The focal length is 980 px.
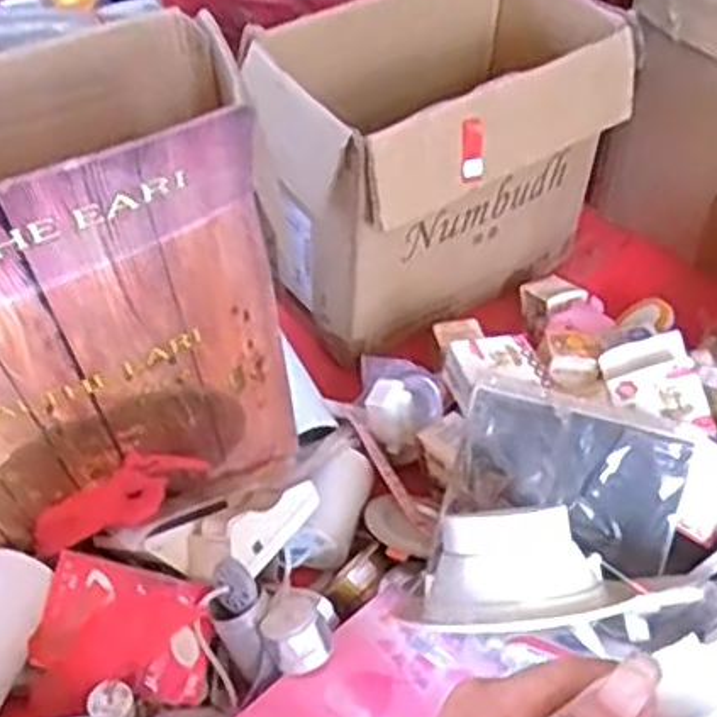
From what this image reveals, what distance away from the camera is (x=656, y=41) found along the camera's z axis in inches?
43.80

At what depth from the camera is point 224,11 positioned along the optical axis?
1.355 meters

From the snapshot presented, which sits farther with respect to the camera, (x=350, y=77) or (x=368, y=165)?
(x=350, y=77)

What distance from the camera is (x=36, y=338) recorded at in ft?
2.114

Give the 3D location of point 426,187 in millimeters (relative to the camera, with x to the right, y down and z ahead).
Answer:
(66, -168, 976)

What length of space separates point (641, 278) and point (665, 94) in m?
0.240

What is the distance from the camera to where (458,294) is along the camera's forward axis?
3.790ft

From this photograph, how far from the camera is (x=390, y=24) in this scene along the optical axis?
111.8 cm

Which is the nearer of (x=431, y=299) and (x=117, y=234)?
(x=117, y=234)

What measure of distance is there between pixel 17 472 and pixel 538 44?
0.813 meters

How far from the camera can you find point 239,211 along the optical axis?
0.662 meters

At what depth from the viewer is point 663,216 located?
131.0 centimetres

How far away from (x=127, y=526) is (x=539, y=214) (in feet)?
1.973

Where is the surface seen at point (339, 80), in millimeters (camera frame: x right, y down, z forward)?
(-21, -312, 1120)

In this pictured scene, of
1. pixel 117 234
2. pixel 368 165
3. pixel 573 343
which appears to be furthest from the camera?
pixel 573 343

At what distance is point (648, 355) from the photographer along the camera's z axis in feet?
3.204

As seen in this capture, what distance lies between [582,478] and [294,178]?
16.62 inches

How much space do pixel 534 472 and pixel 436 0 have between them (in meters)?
0.581

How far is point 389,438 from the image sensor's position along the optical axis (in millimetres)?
992

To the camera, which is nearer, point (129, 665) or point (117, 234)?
point (117, 234)

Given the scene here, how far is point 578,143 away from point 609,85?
8.0 centimetres

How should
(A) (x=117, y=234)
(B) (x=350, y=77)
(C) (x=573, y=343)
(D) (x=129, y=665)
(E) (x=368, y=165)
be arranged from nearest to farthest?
(A) (x=117, y=234), (D) (x=129, y=665), (E) (x=368, y=165), (C) (x=573, y=343), (B) (x=350, y=77)

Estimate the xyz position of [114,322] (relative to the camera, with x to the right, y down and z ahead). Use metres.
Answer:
(-0.167, -0.024, 0.665)
